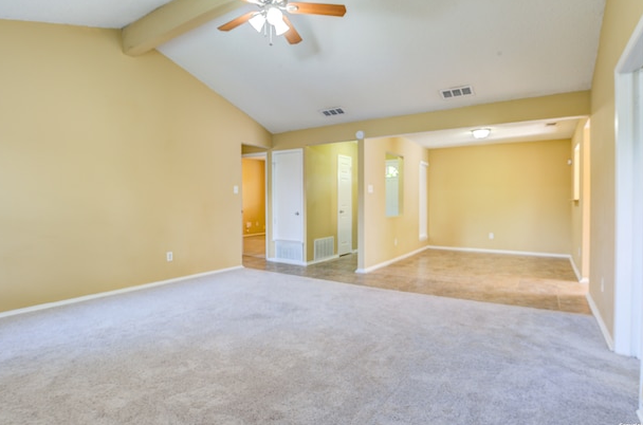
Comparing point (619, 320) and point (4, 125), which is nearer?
point (619, 320)

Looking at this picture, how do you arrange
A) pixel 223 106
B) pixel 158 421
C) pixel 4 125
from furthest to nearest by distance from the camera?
pixel 223 106, pixel 4 125, pixel 158 421

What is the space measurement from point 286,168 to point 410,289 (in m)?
3.20

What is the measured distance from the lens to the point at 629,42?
2.10 meters

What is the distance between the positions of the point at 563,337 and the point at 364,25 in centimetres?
338

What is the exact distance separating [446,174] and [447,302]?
196 inches

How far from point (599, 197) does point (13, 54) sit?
231 inches

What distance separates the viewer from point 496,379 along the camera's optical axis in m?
2.21

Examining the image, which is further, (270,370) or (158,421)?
(270,370)

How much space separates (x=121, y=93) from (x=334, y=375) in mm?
4179

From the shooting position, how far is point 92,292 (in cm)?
413

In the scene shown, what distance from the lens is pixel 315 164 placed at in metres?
6.46

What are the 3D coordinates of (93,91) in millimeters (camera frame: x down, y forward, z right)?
(-1422, 4096, -2675)

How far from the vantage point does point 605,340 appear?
2.79 m

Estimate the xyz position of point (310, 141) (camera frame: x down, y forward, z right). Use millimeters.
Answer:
(-1245, 6049, -192)

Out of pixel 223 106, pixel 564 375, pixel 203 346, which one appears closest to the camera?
pixel 564 375

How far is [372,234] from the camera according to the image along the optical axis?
5.74 m

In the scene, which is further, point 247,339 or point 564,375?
point 247,339

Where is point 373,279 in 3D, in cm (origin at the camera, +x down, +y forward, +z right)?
(98, 506, 77)

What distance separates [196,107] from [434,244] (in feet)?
20.0

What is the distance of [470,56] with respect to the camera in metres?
3.61

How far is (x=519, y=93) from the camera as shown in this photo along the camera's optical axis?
409 centimetres

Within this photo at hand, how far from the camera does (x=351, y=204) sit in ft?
25.0
